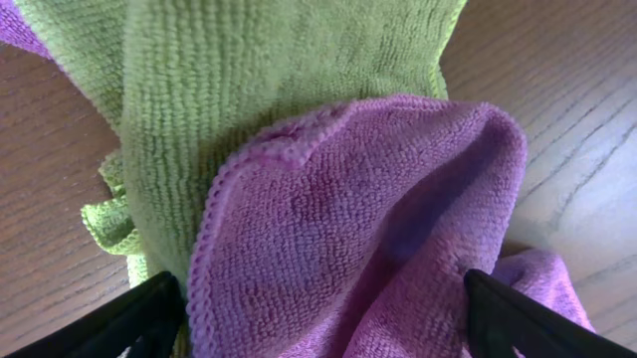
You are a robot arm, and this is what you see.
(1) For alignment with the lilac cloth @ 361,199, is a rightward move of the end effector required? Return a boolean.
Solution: true
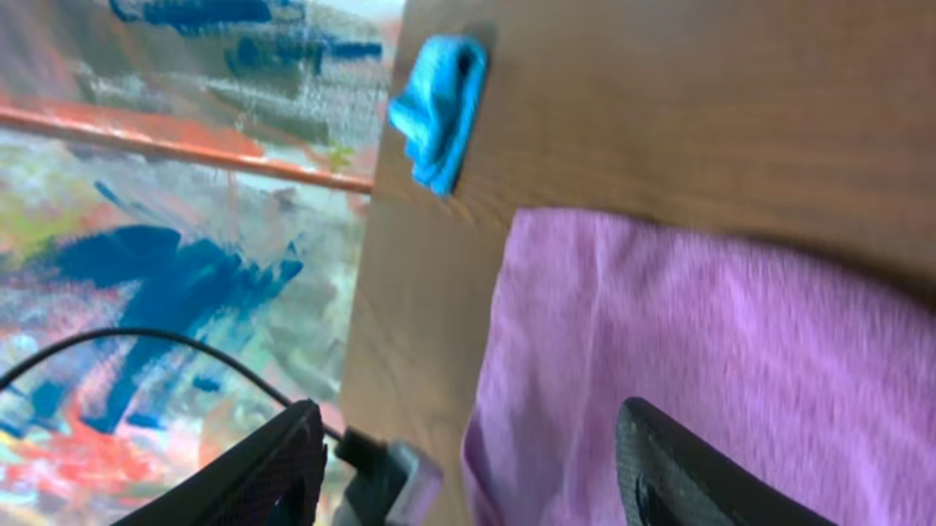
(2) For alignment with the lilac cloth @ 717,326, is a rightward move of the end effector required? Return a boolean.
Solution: true
